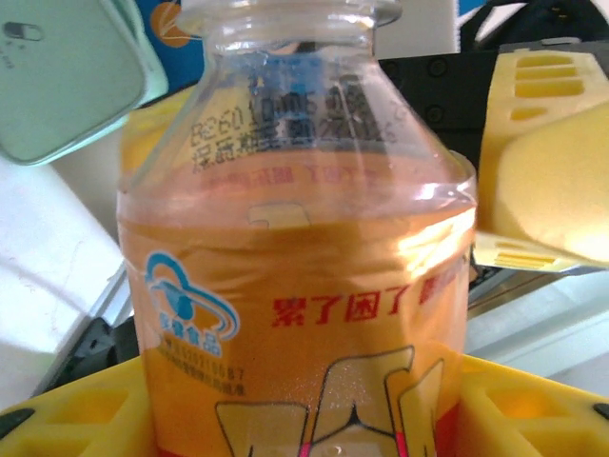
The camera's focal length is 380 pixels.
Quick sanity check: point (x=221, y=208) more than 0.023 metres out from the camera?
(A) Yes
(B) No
A
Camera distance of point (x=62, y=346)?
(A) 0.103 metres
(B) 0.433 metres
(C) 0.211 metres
B
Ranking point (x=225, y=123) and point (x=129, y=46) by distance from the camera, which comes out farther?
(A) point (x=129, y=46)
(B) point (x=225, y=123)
A
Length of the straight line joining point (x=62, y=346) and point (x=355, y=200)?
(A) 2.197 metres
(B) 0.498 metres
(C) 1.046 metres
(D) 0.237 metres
B
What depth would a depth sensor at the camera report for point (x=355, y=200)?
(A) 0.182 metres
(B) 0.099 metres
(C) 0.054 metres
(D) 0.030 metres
C
